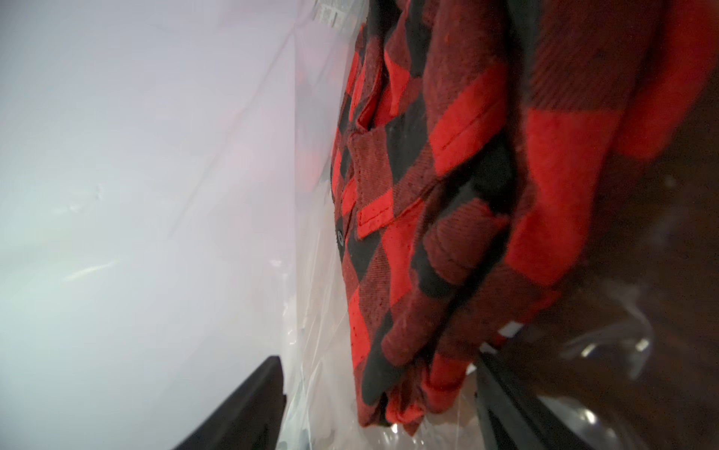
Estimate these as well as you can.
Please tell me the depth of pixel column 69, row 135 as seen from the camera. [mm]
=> 375 mm
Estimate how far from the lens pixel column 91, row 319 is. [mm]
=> 419 mm
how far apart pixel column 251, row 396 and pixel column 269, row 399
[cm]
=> 1.1 cm
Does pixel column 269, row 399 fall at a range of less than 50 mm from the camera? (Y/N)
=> N
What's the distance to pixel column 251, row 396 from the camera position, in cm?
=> 8.1 cm
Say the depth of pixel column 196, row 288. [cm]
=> 42.3 cm
